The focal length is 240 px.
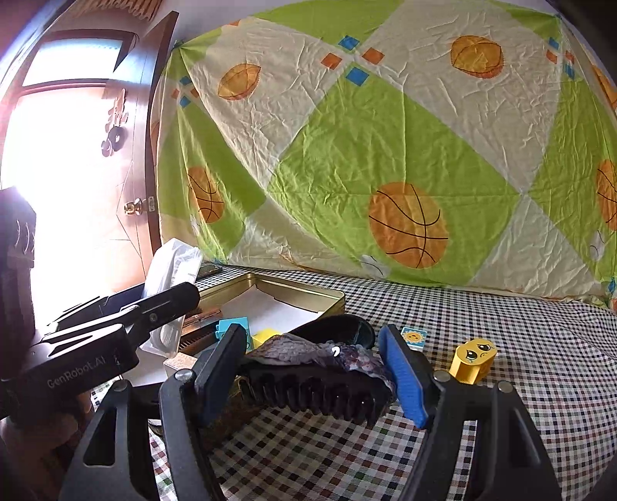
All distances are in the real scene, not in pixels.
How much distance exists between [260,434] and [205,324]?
0.582ft

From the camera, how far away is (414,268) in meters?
0.426

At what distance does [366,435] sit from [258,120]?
0.587 metres

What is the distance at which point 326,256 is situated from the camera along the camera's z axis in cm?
52.5

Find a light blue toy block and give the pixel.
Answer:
[240,320]

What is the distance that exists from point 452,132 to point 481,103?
101mm

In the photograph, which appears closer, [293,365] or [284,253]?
[293,365]

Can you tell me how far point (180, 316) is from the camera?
0.124 m

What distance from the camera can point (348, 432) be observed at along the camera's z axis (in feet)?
0.534

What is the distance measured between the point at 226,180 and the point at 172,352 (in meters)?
0.524

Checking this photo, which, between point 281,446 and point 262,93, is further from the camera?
point 262,93

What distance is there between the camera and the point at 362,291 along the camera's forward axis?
44.9cm

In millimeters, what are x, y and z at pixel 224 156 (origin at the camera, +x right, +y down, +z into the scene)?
(-228, -285, 544)

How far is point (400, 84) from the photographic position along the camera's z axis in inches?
12.97

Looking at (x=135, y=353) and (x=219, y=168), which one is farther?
(x=219, y=168)

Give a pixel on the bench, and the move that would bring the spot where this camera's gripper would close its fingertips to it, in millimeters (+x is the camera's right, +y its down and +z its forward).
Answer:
(501, 347), offset (261, 76, 104)

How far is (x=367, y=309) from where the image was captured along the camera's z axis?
38.3 cm

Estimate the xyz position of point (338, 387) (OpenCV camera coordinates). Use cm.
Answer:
(1.1, 5.0, 8.7)

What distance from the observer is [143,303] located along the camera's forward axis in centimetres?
10.3
